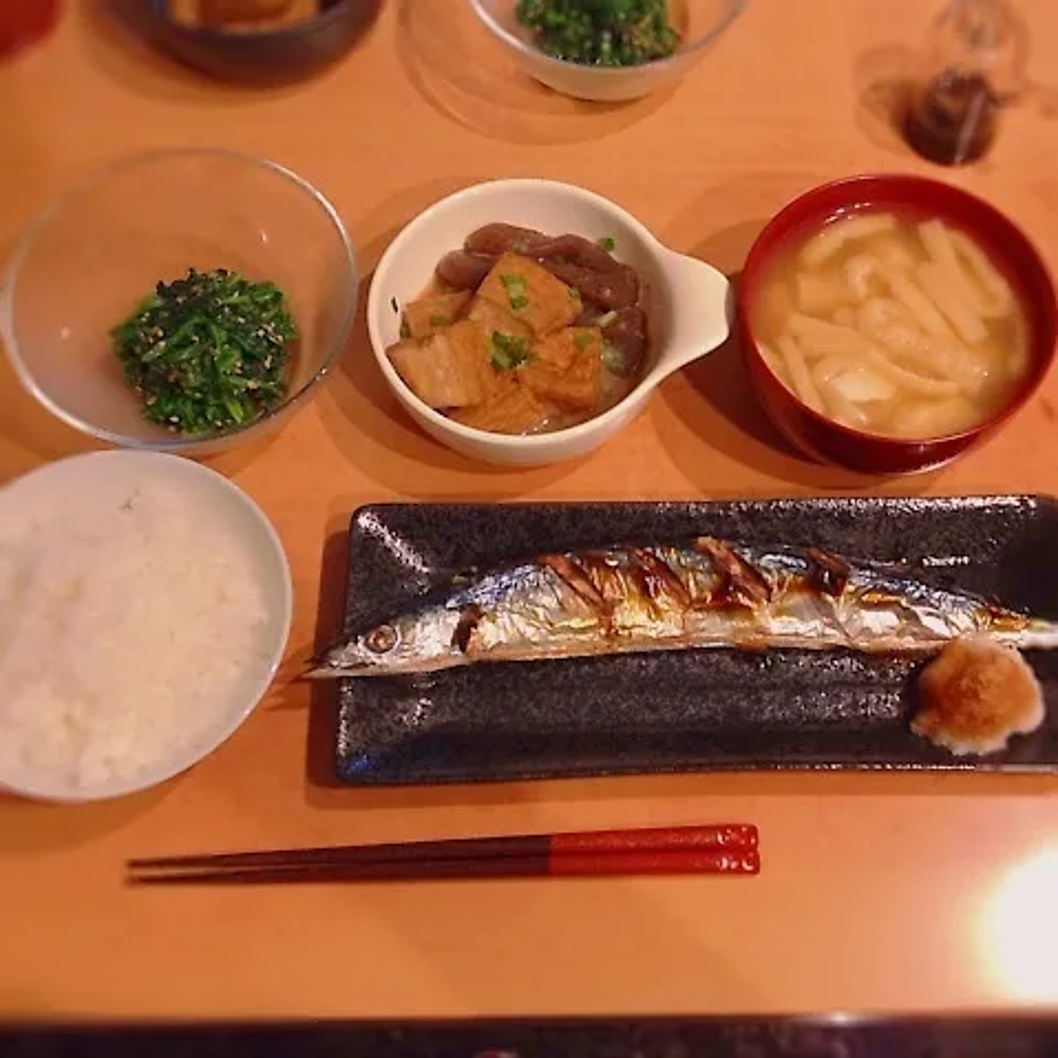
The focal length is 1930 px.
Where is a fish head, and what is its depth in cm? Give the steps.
Location: (398, 648)
Edge pixels: (308, 674), (458, 630)
Size in the image = sqrt((458 - 308)^2 + (674 - 630)^2) = 156 px
Physical size: about 5.7 cm
Depth = focal length * physical size / size in the image = 1930 * 5.7 / 156 = 70.5 cm
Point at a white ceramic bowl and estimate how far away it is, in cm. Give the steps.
Location: (548, 210)
Edge pixels: (372, 294), (729, 312)
Size in the image = sqrt((729 - 372)^2 + (312 - 294)^2) = 357 px
Physical size: about 14.4 cm
Depth = focal length * physical size / size in the image = 1930 * 14.4 / 357 = 77.8 cm
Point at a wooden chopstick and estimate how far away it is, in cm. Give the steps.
Location: (480, 855)
Edge pixels: (131, 869), (754, 847)
Size in the image = sqrt((754 - 131)^2 + (869 - 847)^2) = 623 px
Physical size: about 22.4 cm
Depth = focal length * physical size / size in the image = 1930 * 22.4 / 623 = 69.4 cm
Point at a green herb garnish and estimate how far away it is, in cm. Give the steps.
Location: (208, 352)
Edge pixels: (127, 374), (294, 328)
Size in the image = sqrt((294 - 127)^2 + (374 - 328)^2) = 173 px
Physical size: about 6.9 cm
Depth = focal length * physical size / size in the image = 1930 * 6.9 / 173 = 77.0 cm
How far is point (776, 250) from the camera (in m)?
0.775
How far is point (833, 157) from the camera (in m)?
0.850
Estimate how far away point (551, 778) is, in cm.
70.9
